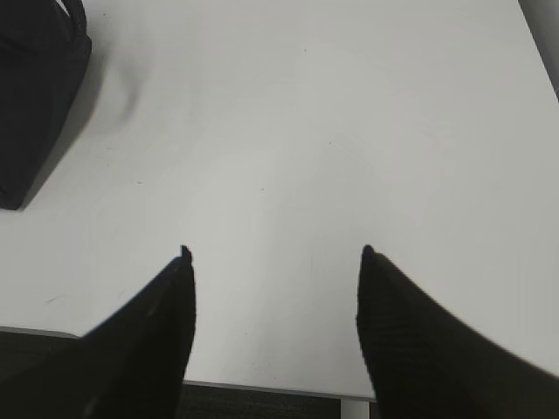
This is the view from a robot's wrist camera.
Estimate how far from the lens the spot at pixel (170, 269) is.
4.2 inches
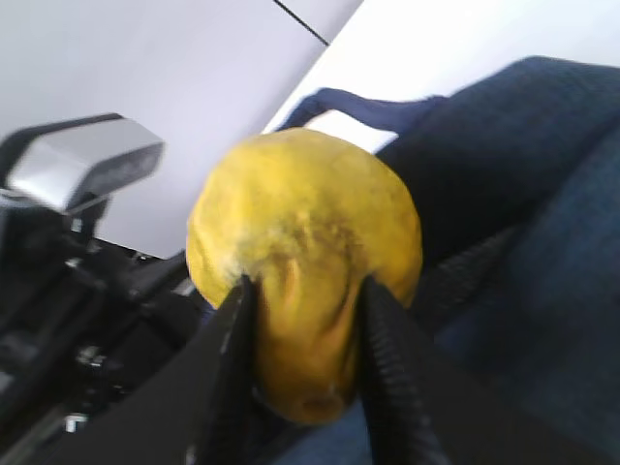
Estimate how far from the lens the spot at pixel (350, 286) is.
4.3 inches
